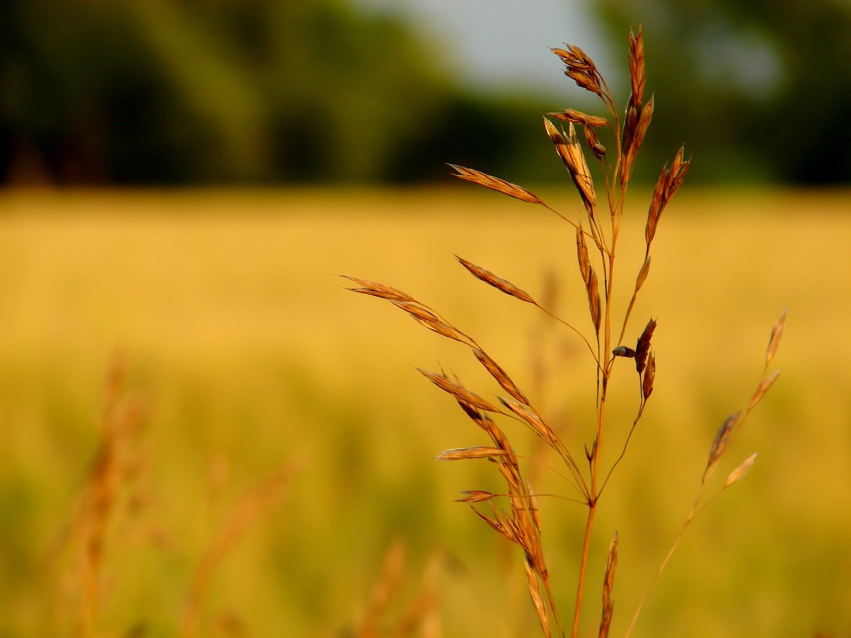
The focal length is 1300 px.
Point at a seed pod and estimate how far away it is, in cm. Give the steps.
Location: (574, 164)
Edge pixels: (544, 117), (593, 218)
Apparent span = √((593 - 544)² + (218 - 117)²) = 112 px
Real span ≈ 2.3 cm
Depth = focal length × real span / apparent span = 1300 × 2.3 / 112 = 26.7 cm
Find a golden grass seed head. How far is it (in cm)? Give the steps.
Location: (496, 184)
Edge pixels: (449, 165), (542, 202)
Apparent span = √((542 - 449)² + (202 - 165)²) = 100 px
Real span ≈ 2.0 cm
Depth = focal length × real span / apparent span = 1300 × 2.0 / 100 = 26.0 cm
